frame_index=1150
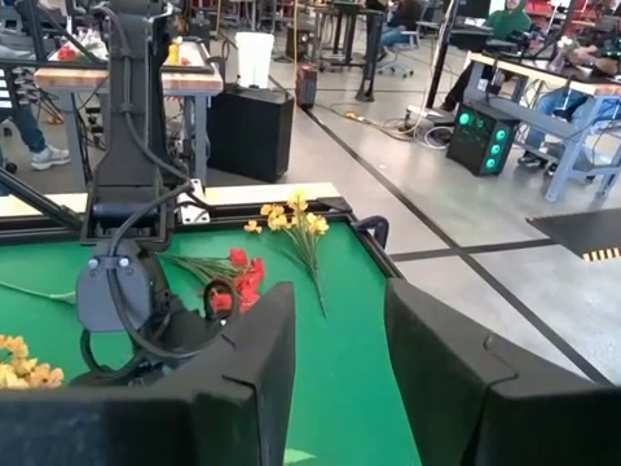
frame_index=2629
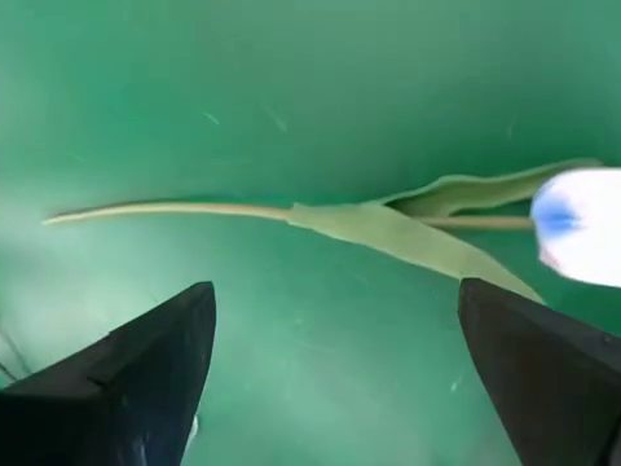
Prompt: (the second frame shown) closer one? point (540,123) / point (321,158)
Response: Point (540,123).

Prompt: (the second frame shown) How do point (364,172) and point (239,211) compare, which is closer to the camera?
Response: Point (364,172).

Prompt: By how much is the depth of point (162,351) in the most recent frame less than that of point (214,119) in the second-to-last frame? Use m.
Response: 2.73m.

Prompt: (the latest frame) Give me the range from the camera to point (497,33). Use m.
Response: ~0.14m.

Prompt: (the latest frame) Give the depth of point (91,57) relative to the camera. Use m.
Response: ~0.23m.

